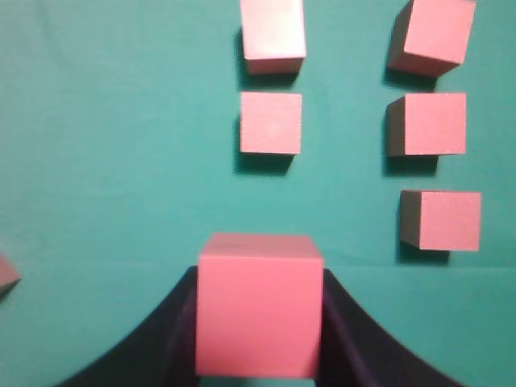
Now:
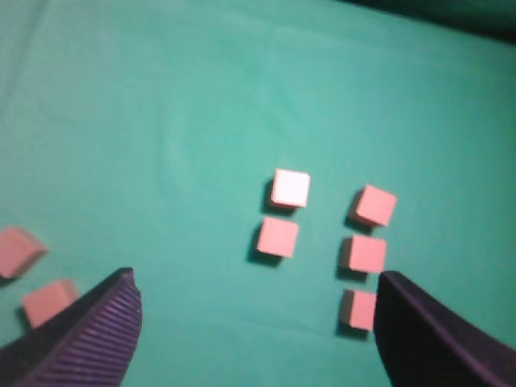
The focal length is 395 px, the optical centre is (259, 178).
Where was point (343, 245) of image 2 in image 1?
[390, 117]
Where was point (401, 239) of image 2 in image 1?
[491, 88]
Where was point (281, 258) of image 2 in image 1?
[289, 158]
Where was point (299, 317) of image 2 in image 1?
[333, 244]
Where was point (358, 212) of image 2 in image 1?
[406, 50]
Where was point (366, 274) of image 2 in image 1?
[436, 159]
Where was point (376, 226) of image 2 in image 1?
[445, 70]
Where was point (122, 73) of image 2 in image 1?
out of view
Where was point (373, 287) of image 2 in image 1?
[451, 179]
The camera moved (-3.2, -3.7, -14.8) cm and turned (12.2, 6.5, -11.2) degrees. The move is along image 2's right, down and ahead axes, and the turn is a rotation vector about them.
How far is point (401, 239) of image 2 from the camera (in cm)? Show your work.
In image 1: (491, 88)
Lens distortion: small
Without the rotation = (491, 88) rotated by (-12.2, -6.5, 11.2) degrees = (436, 215)
Shift in x = 436 − 401 = 35 px
Pixels from centre = 436 − 259 = 177 px
Depth = (focal length × move right − pixels from centre × move ahead) ÷ shift = (395 × (-3.2) − 177 × (-14.8)) ÷ 35 = (-1264 − (-2619.6)) ÷ 35 = 1355.6 ÷ 35 = 38.7 cm
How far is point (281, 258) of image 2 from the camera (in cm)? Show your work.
In image 1: (289, 158)
Lens distortion: small
Without the rotation = (289, 158) rotated by (-12.2, -6.5, 11.2) degrees = (239, 244)
Shift in x = 239 − 281 = -42 px
Pixels from centre = 239 − 259 = -20 px
Depth = (focal length × move right − pixels from centre × move ahead) ÷ shift = (395 × (-3.2) − (-20) × (-14.8)) ÷ (-42) = (-1264 − 296) ÷ (-42) = -1560 ÷ (-42) = 37.1 cm
